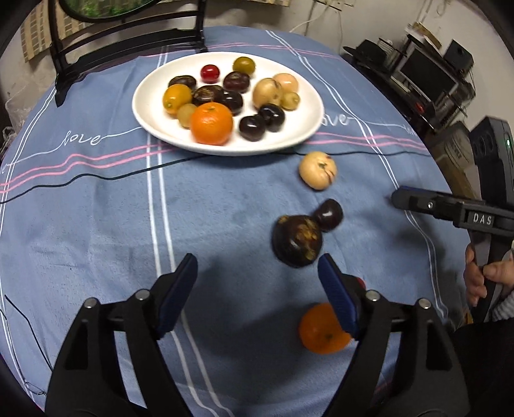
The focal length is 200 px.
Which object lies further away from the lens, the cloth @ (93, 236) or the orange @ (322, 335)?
The cloth.

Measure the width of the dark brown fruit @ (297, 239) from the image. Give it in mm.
44 mm.

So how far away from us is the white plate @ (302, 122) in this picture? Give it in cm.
23.9 cm.

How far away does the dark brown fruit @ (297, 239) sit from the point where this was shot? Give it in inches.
6.1 in.

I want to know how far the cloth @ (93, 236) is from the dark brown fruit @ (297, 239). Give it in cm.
18.5 cm.

